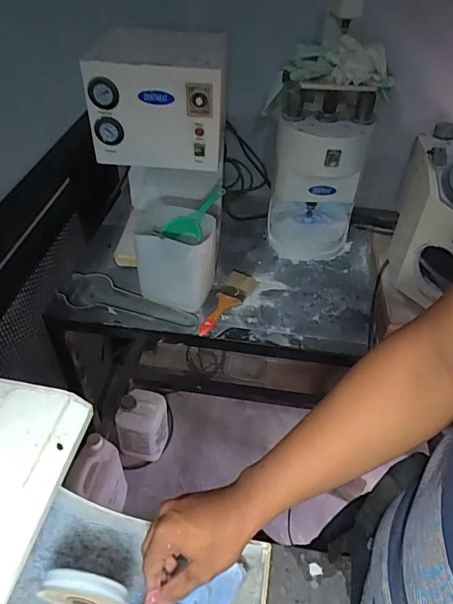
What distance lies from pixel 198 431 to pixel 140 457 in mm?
216

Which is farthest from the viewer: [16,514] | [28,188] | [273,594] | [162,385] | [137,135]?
[162,385]

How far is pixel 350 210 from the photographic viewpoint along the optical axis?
1102 millimetres

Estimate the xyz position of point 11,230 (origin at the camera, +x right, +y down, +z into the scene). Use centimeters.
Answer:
(-55.1, -18.3, 112.7)

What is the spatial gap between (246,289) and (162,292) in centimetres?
18.4

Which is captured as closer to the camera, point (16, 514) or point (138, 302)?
point (16, 514)

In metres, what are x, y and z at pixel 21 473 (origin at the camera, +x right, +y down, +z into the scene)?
(-0.153, 0.128, 0.328)

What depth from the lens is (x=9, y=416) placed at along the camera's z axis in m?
0.360

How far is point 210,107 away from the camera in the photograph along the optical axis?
772 mm

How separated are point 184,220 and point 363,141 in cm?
39.8

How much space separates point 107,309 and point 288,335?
1.237ft

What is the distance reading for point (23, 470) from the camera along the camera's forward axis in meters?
0.330

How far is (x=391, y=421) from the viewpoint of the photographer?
1.369 ft

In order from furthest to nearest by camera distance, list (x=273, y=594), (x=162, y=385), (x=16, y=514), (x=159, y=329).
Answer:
(x=162, y=385) → (x=159, y=329) → (x=273, y=594) → (x=16, y=514)

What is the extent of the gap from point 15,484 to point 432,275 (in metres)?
0.754

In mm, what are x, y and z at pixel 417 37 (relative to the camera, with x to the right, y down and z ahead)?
(372, -515, 856)

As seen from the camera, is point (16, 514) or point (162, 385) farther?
point (162, 385)

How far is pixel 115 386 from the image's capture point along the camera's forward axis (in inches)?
53.58

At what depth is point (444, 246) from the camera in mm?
761

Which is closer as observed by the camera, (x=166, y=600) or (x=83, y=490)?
(x=166, y=600)

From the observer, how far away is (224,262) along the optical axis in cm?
100.2

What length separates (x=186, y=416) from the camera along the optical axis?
153.4 cm

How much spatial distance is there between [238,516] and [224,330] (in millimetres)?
485
